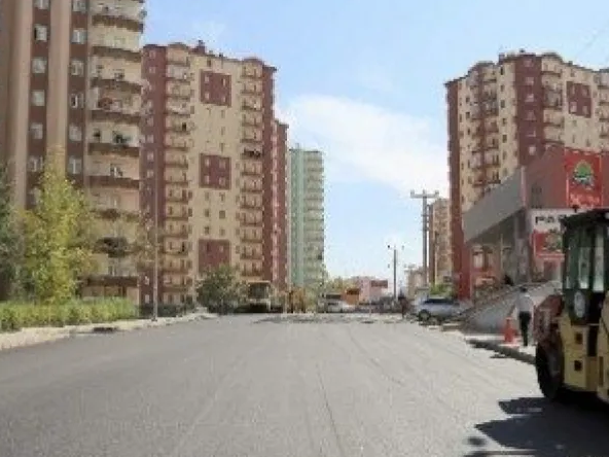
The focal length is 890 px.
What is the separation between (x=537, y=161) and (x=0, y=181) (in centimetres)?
3023

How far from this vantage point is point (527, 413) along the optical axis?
445 inches

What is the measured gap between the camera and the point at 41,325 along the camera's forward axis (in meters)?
43.1

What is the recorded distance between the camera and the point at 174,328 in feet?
145

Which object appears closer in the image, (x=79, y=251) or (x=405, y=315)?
(x=79, y=251)

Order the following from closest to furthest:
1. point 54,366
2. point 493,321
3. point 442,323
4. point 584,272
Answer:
point 584,272 < point 54,366 < point 493,321 < point 442,323

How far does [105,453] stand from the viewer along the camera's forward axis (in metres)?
7.79

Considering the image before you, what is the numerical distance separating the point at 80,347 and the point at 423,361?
1152cm

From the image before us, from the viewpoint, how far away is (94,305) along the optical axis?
53.7 m

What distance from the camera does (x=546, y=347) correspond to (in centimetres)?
1295

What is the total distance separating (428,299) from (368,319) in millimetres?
9020

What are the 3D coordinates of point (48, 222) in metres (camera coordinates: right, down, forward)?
(-15.57, -0.33, 53.95)

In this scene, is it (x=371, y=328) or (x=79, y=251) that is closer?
(x=371, y=328)

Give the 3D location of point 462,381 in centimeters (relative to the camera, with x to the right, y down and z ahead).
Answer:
(276, 267, 1554)

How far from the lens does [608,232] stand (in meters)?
11.0

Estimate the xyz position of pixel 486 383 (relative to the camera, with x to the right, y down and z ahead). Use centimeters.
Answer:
(313, 268, 1536)

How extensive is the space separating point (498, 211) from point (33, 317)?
1179 inches

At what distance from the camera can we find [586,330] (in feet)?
36.3

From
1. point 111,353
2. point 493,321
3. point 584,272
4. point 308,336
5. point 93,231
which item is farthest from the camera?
point 93,231

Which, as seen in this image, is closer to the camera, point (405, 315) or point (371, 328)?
point (371, 328)

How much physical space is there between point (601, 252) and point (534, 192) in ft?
127

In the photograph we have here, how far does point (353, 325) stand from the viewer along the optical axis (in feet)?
159

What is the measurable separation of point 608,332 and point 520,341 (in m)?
19.4
